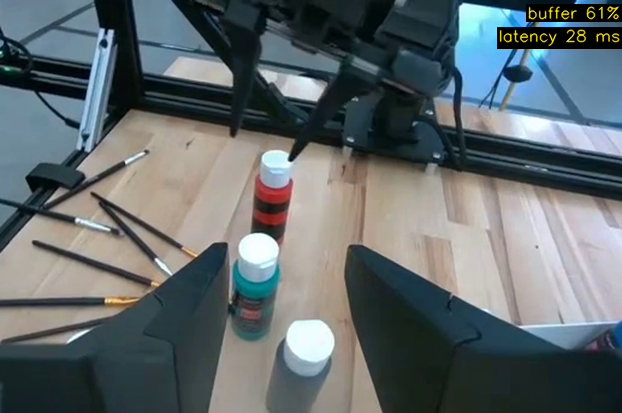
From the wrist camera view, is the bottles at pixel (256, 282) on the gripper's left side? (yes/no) Yes
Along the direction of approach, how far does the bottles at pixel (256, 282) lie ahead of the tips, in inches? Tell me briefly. Around 5.5 in to go.
